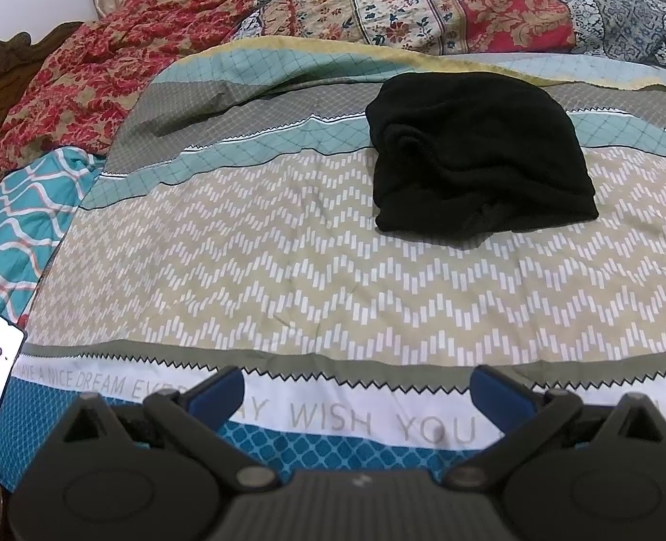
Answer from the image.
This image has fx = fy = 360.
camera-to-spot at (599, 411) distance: 7.5 cm
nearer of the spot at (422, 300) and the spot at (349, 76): The spot at (422, 300)
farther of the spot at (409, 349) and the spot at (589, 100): The spot at (589, 100)
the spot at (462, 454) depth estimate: 19.3 cm
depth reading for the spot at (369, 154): 40.2 cm
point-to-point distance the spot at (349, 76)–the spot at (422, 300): 42.3 cm
